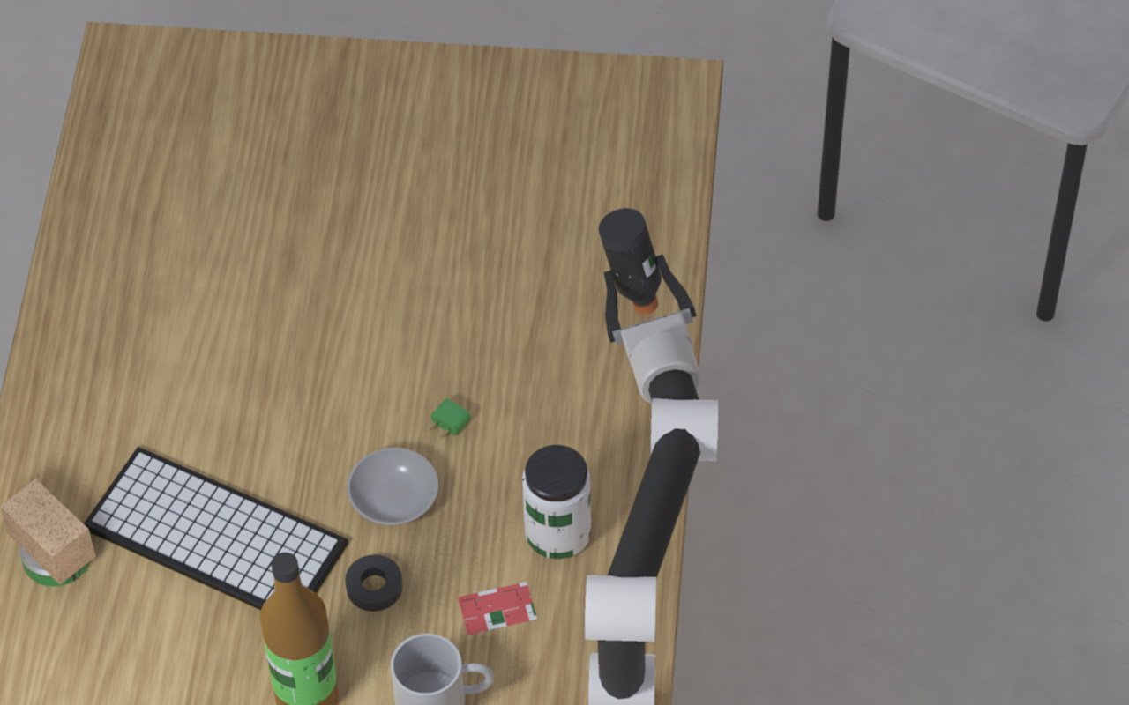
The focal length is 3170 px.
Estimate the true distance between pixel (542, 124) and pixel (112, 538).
About 0.83 meters.
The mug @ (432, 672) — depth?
The mug @ (432, 672) sits about 3.77 meters away.
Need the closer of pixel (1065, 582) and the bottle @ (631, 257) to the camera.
The bottle @ (631, 257), I think.
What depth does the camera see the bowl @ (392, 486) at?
Maybe 3.92 meters.
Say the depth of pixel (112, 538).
Close to 3.87 meters.
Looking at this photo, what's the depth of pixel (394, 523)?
3.86 meters, roughly.
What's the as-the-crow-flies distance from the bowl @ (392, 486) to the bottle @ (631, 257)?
It's about 0.46 meters.
